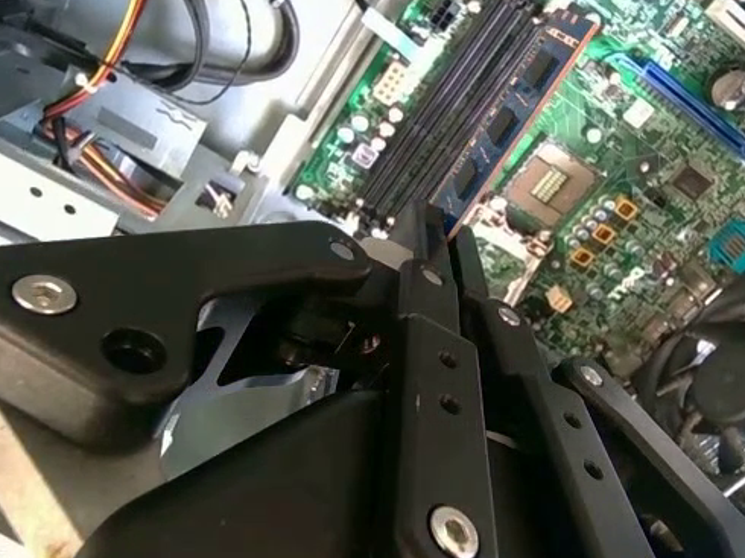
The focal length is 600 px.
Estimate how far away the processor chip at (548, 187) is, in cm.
32.6
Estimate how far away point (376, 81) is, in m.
0.300
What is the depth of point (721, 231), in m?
0.351
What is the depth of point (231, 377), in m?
0.101
